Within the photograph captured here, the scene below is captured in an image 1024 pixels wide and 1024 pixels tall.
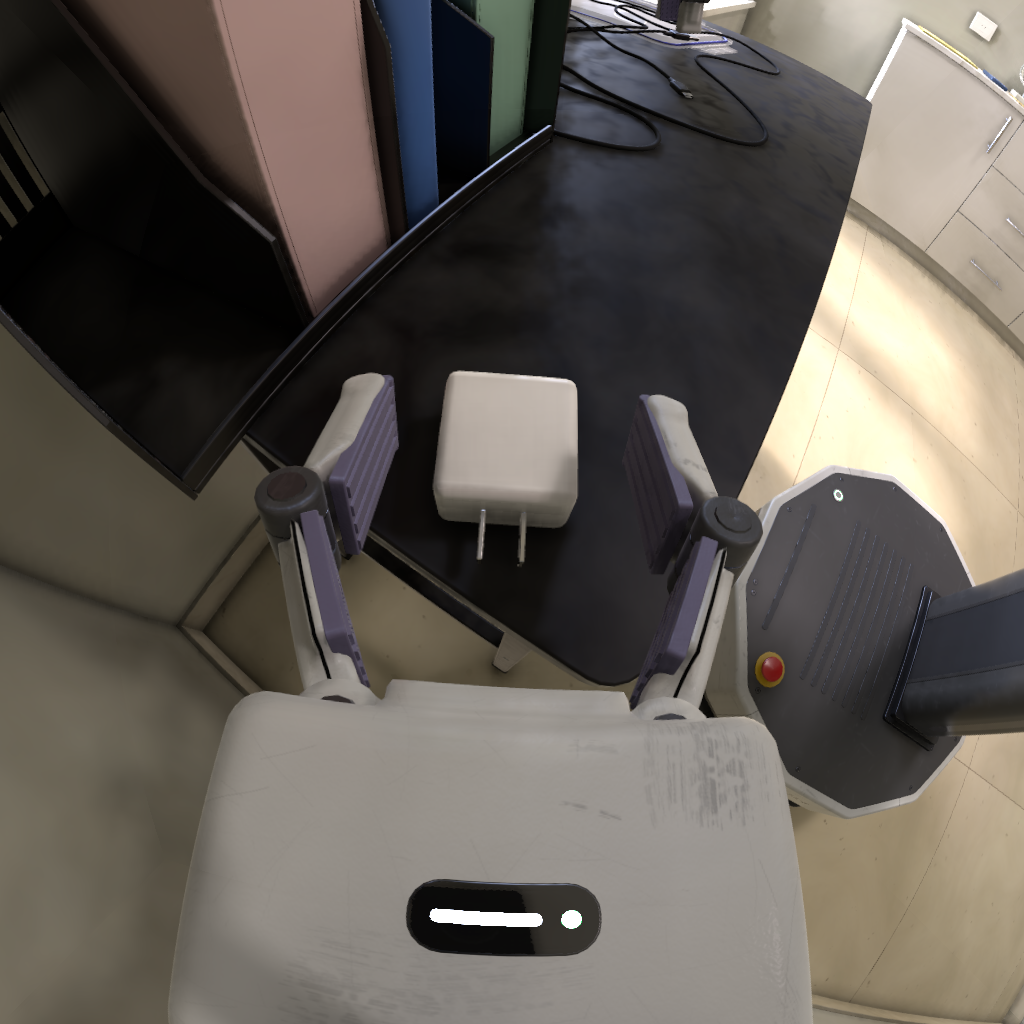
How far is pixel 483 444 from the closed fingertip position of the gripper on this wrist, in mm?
22

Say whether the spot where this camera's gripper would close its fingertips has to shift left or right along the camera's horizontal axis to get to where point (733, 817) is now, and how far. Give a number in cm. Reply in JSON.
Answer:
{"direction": "right", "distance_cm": 2.5}

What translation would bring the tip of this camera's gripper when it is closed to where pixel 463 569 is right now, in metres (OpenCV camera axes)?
(-0.016, 0.038, 0.034)

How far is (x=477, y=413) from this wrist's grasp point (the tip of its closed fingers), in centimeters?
2.9

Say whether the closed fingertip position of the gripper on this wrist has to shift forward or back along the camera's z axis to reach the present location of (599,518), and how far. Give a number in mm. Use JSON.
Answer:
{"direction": "forward", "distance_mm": 43}

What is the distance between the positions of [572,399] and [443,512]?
0.183 feet

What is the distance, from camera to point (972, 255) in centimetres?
115.1

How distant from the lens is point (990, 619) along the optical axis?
1.520 ft

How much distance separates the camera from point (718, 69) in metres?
0.35

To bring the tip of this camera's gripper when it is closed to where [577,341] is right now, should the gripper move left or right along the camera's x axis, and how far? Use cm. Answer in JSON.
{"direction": "right", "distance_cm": 2.7}

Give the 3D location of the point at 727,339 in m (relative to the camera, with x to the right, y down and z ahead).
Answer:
(0.099, -0.079, 0.212)

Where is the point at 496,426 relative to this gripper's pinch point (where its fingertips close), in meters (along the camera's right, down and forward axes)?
(-0.005, -0.007, 0.023)

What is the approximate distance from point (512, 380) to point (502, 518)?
4.5 centimetres

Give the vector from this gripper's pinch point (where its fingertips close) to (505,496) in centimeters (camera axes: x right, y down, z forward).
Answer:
(-0.2, 1.5, 1.6)

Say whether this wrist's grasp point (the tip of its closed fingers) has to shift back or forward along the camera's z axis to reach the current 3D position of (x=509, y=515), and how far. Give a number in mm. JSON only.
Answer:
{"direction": "forward", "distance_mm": 28}

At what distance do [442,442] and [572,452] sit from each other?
0.132ft

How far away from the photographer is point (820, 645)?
2.006 feet

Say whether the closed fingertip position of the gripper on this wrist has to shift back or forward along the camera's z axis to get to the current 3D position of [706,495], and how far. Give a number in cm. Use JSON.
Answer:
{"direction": "back", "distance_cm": 2.8}

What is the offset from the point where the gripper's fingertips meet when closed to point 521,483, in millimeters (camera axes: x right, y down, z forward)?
(3, 11, 17)

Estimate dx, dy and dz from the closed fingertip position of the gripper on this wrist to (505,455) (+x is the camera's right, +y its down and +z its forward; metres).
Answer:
(-0.002, 0.002, 0.020)
